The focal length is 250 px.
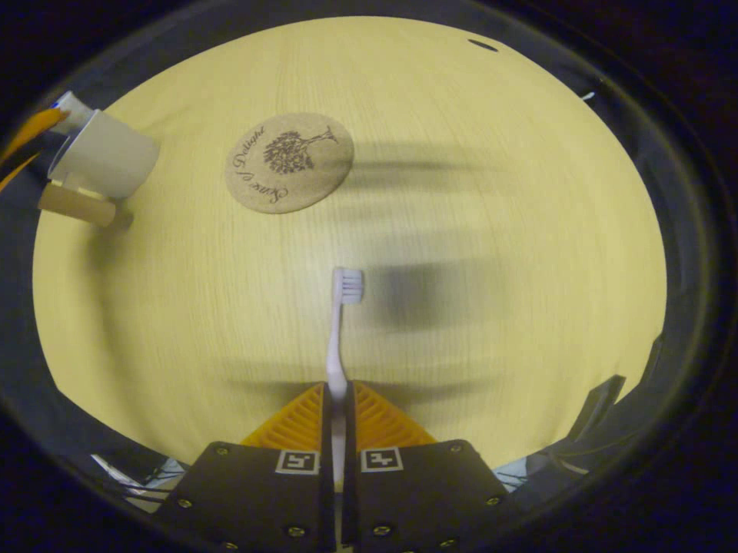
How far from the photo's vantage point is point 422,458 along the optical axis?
63 millimetres

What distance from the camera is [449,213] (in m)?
0.164

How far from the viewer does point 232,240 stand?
0.164m

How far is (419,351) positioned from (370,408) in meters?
0.062

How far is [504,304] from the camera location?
16.1cm

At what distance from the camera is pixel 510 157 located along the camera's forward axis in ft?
0.537

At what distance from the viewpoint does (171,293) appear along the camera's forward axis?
0.161 meters

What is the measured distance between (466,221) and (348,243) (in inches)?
3.27

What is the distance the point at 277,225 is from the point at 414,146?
12.3 cm

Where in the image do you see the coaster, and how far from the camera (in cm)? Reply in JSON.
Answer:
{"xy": [289, 163], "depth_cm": 16.5}

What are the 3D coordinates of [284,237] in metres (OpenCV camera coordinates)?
(-0.056, -0.031, 0.164)

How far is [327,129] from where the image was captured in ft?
0.551

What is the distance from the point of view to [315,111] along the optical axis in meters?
0.171

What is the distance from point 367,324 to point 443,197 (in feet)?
0.365

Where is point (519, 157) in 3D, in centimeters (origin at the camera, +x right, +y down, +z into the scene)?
(12.9, -11.4, 16.3)

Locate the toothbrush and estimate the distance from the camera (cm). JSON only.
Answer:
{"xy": [337, 338], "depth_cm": 15.5}

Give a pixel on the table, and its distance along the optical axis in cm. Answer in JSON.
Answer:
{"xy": [498, 230], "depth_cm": 16.3}
